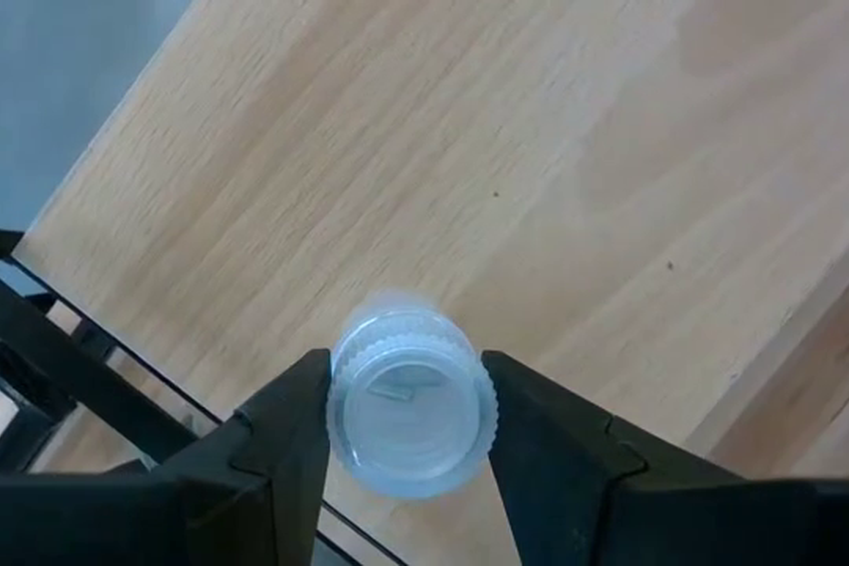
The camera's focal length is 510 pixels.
The white cap at column 412, row 407 sits 1.9 cm from the gripper's fingertips.
